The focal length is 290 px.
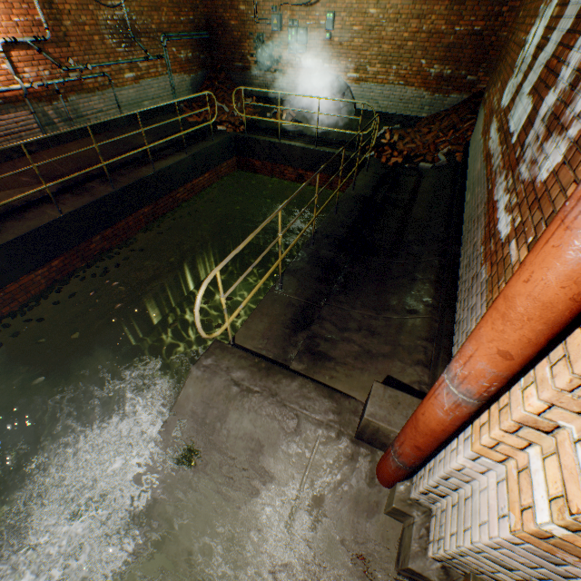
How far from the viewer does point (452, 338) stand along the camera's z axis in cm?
287

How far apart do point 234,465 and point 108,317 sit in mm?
6502

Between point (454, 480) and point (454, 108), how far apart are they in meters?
9.96

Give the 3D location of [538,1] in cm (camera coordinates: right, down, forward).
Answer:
(381, -444, 446)

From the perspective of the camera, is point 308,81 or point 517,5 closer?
point 517,5

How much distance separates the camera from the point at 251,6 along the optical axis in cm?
923

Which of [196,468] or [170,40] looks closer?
[196,468]

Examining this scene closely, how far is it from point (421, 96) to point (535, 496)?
1057cm

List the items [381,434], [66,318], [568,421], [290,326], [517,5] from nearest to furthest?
[568,421], [381,434], [290,326], [66,318], [517,5]

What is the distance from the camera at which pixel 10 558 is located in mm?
5707

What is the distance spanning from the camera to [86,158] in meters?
7.32

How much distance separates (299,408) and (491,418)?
1.71 metres

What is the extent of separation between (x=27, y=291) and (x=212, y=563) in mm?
6016

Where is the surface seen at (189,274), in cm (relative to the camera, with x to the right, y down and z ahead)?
(-348, -55, 998)

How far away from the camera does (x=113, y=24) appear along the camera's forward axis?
754 centimetres

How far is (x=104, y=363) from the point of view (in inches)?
310

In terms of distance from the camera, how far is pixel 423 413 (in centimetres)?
162

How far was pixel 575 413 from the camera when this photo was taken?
106 centimetres

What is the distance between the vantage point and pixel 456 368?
1.32 m

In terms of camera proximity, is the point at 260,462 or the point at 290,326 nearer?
the point at 260,462

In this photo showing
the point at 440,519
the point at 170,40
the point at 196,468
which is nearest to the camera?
the point at 440,519

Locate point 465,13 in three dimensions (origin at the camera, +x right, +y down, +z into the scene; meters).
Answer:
(4.44, -7.04, 7.38)

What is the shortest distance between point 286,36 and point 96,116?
633 centimetres
